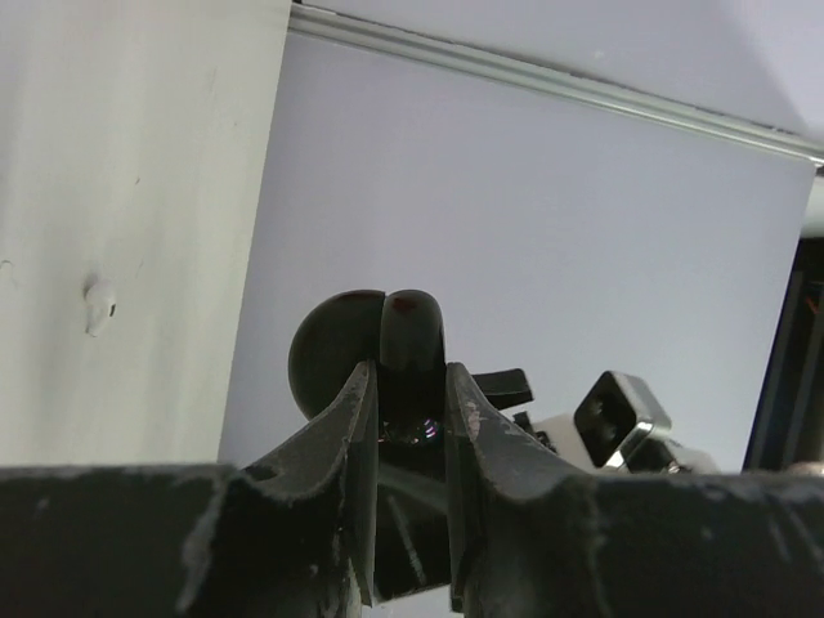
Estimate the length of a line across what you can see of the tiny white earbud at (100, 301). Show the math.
True span ~ 2.9 cm
Endpoints: (100, 280), (100, 331)
Span in the image = 331 - 280 = 51 px
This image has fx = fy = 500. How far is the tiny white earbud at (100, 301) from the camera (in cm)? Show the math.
Distance = focal length * true span / span in the image = 500 * 2.9 / 51 = 28.4 cm
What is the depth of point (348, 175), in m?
0.761
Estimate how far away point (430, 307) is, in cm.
14.5
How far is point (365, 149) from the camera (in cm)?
76.1
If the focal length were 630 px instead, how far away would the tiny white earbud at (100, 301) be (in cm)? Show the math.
Distance = focal length * true span / span in the image = 630 * 2.9 / 51 = 35.8 cm
